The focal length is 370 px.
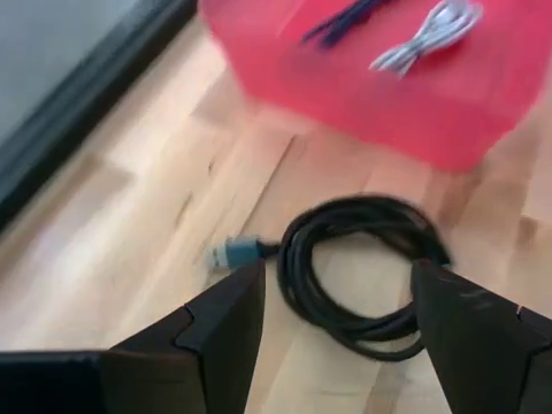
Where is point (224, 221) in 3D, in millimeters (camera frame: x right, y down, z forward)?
(-29, 8, 221)

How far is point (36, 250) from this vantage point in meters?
0.229

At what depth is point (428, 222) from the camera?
192 mm

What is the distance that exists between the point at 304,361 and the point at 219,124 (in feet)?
0.520

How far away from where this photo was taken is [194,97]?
26.8cm

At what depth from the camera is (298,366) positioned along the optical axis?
0.181 metres

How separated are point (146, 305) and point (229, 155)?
10.1cm

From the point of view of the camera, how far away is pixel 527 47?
0.244 metres

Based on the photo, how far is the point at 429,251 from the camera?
0.186 meters

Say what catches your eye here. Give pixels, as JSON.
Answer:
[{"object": "coiled black cable", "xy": [362, 274]}, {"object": "purple cable", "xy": [345, 18]}, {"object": "pale silver cable", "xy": [429, 27]}]

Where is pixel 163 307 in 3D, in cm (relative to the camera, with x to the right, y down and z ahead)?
(-5.9, 5.4, 20.4)

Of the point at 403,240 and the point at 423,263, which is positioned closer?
the point at 423,263

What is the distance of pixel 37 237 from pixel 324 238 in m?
0.172

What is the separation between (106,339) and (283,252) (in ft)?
0.340

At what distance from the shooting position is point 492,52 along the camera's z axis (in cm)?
25.0

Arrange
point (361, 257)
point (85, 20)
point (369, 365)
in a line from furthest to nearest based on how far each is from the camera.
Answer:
point (85, 20) → point (361, 257) → point (369, 365)

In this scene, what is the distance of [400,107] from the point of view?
187mm

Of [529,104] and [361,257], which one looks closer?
[361,257]
